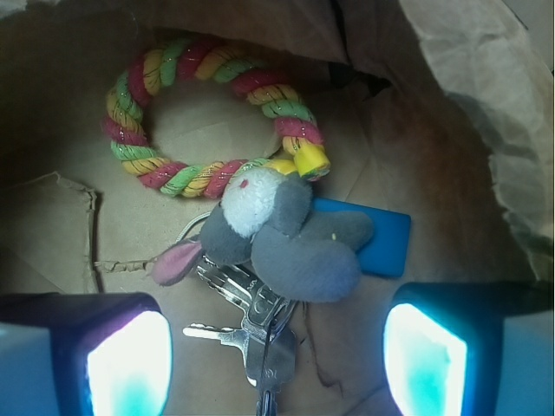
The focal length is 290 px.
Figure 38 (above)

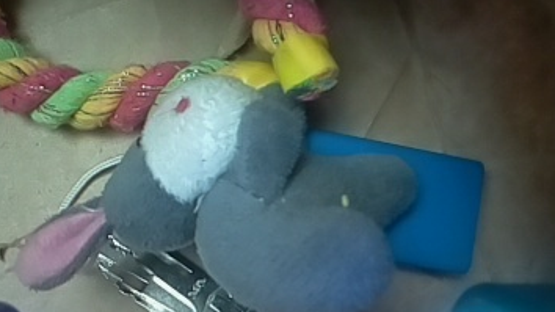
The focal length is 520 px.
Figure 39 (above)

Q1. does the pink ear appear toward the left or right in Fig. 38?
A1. Left

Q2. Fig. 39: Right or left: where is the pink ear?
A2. Left

